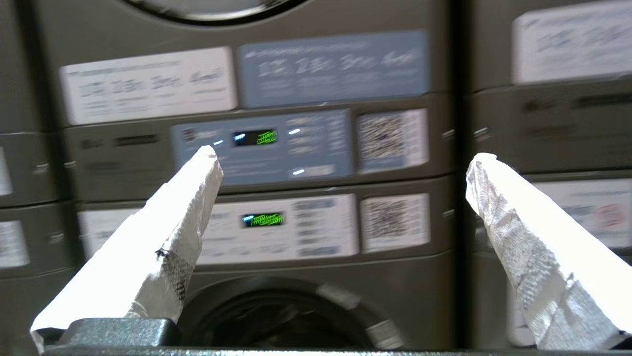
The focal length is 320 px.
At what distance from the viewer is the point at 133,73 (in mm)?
479

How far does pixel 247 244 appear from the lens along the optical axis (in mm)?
515

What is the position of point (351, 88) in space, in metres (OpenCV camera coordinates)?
(0.052, -0.132, 0.465)

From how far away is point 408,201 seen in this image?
49.5 cm

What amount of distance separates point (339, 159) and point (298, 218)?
0.364 feet

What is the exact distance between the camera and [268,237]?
1.677ft

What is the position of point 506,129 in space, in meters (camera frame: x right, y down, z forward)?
(0.271, -0.072, 0.456)

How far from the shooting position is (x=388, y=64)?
45.8cm

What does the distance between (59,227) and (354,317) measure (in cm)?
52.7

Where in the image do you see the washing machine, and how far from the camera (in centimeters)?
(394,296), 53.4 centimeters

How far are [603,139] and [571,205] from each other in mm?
98

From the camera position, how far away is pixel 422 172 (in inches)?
19.13

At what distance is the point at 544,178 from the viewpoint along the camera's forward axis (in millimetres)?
455

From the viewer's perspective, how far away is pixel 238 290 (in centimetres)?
53.6

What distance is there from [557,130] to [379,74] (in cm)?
25.6
